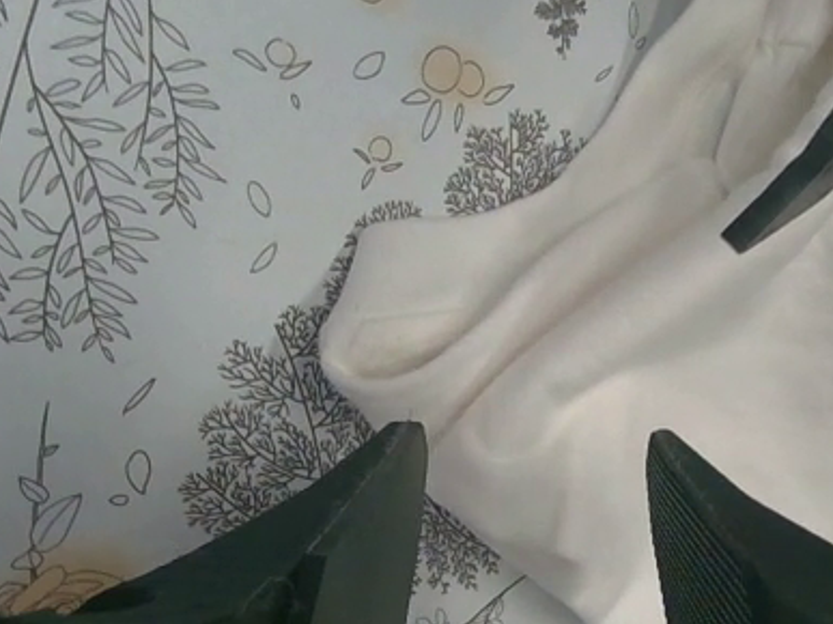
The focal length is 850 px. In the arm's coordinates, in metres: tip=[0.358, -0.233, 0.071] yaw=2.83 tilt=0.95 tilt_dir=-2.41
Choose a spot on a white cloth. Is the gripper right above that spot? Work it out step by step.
White cloth: pixel (608, 323)
Going straight down, the gripper lands at: (443, 419)
Gap right in the image ≈ 0.031 m
Gap up in the image ≈ 0.019 m
Image right, in the arm's axes = (cos(yaw), sin(yaw)) = (cos(2.83), sin(2.83)) = (-0.952, 0.307)
Image up, in the arm's axes = (-sin(yaw), cos(yaw)) = (-0.307, -0.952)
Move = gap right × image right + gap up × image up = 0.031 × (-0.952, 0.307) + 0.019 × (-0.307, -0.952) = (-0.035, -0.009) m
Target = tip + move = (0.358, -0.233) + (-0.035, -0.009) = (0.323, -0.242) m
Length of the move = √((-0.035)² + (-0.009)²) = 0.036 m
Lined up (within 0.02 m)? 0.036 ≥ 0.02, so no
